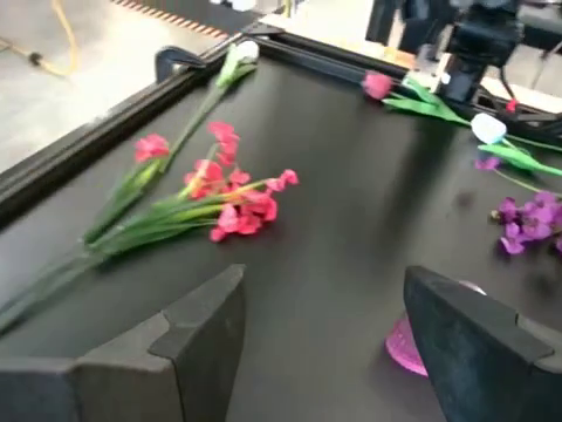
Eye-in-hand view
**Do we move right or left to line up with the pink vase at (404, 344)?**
From what I can see, right.

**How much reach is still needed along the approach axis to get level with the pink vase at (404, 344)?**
144 millimeters.

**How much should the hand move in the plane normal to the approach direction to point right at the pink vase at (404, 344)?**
It's 75 millimeters right and 138 millimeters down in the gripper's frame.

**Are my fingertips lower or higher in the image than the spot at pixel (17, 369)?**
In the image, the fingertips appear higher than the spot at pixel (17, 369).

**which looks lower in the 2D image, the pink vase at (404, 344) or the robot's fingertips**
In the 2D image, the pink vase at (404, 344) appears lower than the robot's fingertips.

